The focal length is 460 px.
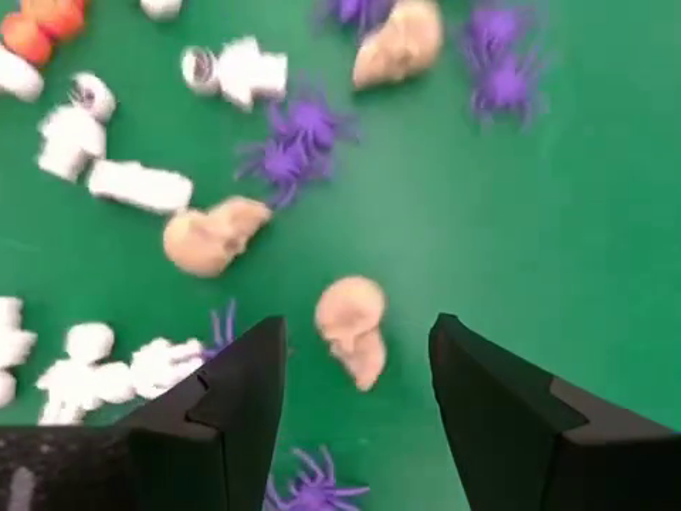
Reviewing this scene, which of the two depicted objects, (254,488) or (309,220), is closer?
(254,488)

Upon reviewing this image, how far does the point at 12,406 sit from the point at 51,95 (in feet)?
0.378

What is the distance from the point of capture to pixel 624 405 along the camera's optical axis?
0.161 m

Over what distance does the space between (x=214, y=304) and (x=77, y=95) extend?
0.096 metres

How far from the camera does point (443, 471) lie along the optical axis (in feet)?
0.507

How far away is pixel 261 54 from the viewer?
0.177 meters

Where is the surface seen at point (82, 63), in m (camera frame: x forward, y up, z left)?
(0.174, 0.075, 0.100)

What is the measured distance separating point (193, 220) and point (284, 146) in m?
0.044

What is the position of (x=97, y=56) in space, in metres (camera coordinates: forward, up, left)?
(0.175, 0.078, 0.095)

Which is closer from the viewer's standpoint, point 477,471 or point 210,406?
point 210,406

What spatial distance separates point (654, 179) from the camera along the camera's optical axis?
17.6 cm

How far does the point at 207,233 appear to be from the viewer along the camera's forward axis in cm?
15.4

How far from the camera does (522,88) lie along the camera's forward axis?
0.587ft

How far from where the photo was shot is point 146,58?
0.176 m

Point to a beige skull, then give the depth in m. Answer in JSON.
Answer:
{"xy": [352, 325], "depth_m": 0.150}

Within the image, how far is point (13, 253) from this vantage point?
16.2 cm

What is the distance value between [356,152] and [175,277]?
8.0 centimetres

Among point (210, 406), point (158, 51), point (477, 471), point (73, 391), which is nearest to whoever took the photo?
point (210, 406)
